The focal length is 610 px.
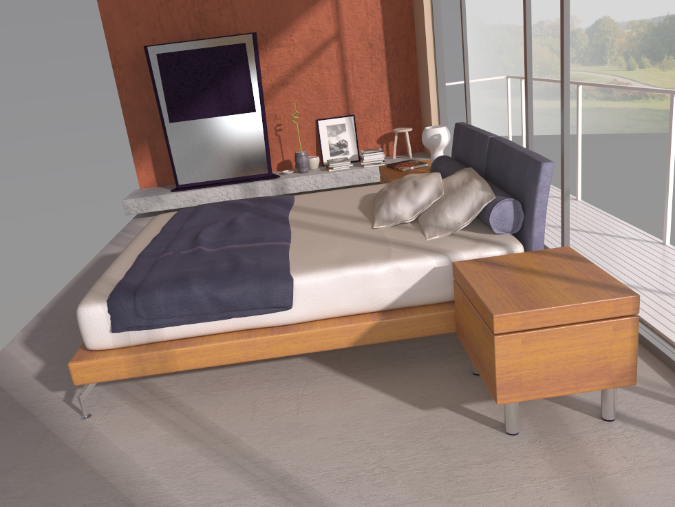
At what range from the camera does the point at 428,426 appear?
2.61 metres

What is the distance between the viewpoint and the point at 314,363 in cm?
327

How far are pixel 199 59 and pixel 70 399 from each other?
4.45 m

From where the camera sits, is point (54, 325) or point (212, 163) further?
point (212, 163)

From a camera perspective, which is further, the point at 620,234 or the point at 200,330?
the point at 620,234

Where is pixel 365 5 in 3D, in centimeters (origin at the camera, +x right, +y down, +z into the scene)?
(31, -281, 694)

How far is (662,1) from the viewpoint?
19409 mm

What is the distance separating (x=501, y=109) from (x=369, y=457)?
22923 mm

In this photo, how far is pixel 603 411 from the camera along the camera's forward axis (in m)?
2.49

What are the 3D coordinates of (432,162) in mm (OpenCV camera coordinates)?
(695, -667, 4463)

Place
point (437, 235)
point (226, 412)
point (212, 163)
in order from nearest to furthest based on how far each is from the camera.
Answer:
1. point (226, 412)
2. point (437, 235)
3. point (212, 163)

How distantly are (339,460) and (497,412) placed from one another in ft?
2.37

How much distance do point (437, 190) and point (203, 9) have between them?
15.1 ft

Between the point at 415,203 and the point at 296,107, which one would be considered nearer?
the point at 415,203

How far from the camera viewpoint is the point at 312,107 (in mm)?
7248

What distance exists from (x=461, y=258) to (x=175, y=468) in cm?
160

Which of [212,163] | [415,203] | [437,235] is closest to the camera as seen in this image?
[437,235]

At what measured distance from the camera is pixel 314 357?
3.33 m

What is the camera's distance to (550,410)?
103 inches

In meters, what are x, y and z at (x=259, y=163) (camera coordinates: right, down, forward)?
(-0.89, -1.02, 6.93)

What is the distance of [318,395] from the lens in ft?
9.70

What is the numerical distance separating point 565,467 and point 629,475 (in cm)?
22

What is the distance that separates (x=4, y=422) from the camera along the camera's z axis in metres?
3.07
